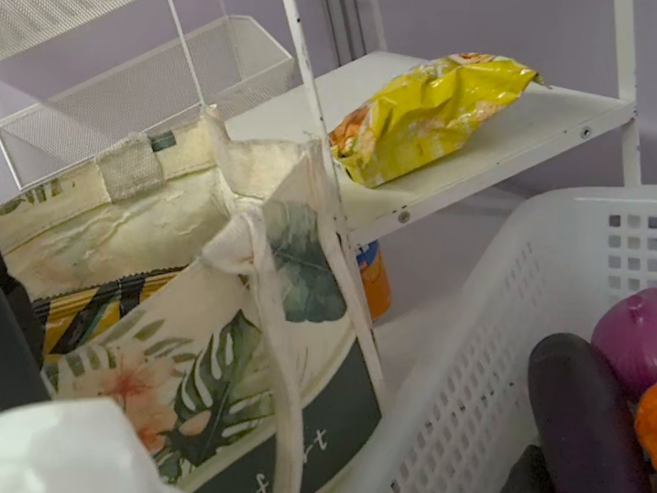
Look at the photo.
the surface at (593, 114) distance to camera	46.3 cm
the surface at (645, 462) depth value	39.1 cm
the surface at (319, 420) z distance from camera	33.6 cm
